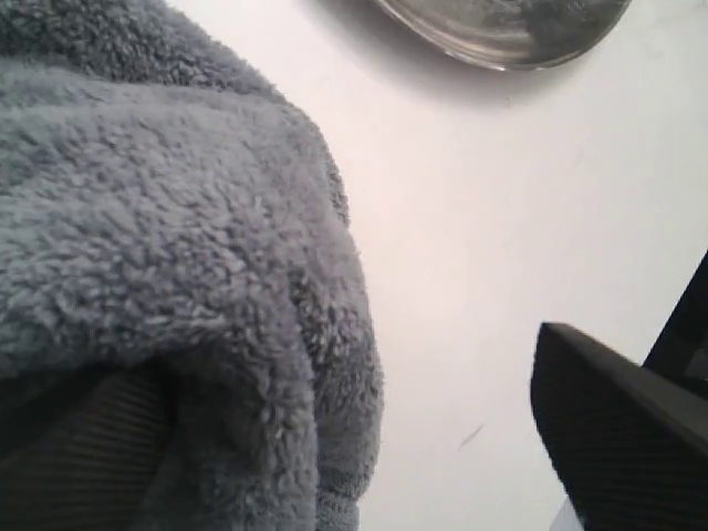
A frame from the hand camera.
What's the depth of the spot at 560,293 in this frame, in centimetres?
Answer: Around 30.3 centimetres.
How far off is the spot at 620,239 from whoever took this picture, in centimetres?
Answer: Around 33.0 centimetres.
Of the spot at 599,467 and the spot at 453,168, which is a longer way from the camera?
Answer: The spot at 453,168.
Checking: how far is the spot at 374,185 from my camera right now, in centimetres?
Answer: Around 24.2 centimetres.
